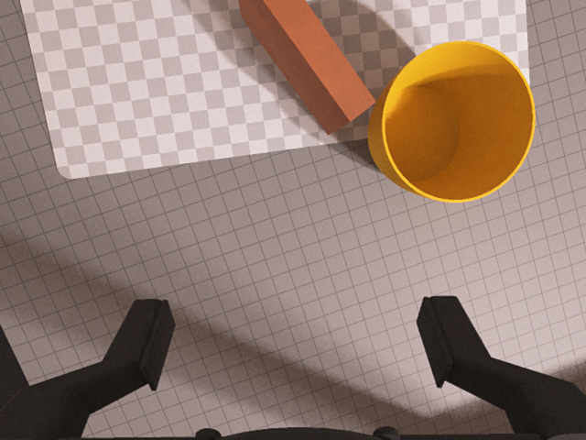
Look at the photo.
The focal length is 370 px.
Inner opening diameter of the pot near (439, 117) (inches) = 5.3
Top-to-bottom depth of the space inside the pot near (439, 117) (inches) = 3.9
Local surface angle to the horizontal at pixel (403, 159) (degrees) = 0
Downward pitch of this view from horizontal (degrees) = 82
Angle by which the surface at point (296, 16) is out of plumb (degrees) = 90
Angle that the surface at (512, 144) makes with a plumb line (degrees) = 3
